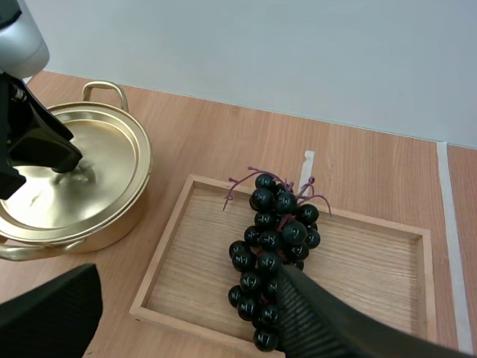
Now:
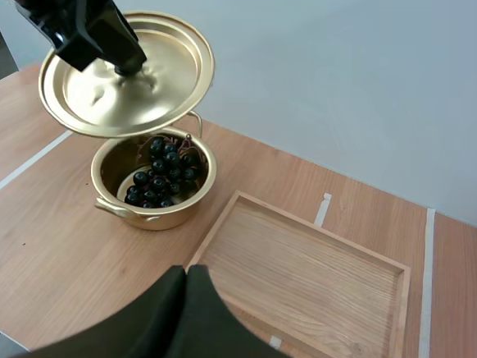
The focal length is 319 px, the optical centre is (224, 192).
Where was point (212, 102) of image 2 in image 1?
[142, 63]
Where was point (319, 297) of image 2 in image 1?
hidden
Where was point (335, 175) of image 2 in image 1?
[315, 124]
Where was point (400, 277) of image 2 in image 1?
[418, 244]
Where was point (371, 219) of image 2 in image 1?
[369, 173]
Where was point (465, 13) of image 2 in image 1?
out of view
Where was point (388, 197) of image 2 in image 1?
[385, 139]
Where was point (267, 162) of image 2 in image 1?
[227, 126]
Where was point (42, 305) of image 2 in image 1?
out of view
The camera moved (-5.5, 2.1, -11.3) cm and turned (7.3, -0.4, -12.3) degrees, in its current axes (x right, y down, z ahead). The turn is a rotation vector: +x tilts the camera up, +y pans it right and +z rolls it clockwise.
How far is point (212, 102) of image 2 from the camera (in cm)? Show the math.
Same point in image 1: (142, 63)
Lens distortion: small
With the camera's turn undone = (142, 63) rotated by (-7.3, 0.4, 12.3) degrees = (172, 95)
Shift in x = 172 - 212 = -40 px
Pixels from centre = 172 - 224 = -52 px
Depth = (focal length * move right - pixels from centre * move ahead) / shift = (319 * (-5.5) - (-52) * (-11.3)) / (-40) = (-1754.5 - 587.6) / (-40) = -2342.1 / (-40) = 58.6 cm
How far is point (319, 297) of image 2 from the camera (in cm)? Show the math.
Same point in image 1: hidden, so can't triangulate
Depth: about 39.7 cm
